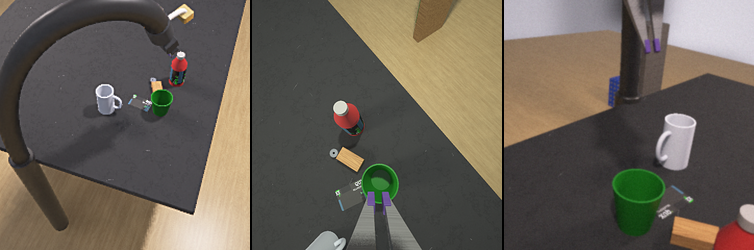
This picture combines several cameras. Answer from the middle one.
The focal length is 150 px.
Judging by eye, the bottle at (x=348, y=118) is 32.2 cm from the camera.
From where the picture was taken, point (x=478, y=60) is about 131.5 cm away.
The vector from the cup at (x=379, y=181) to the block at (x=350, y=159) has a length of 9.9 cm.
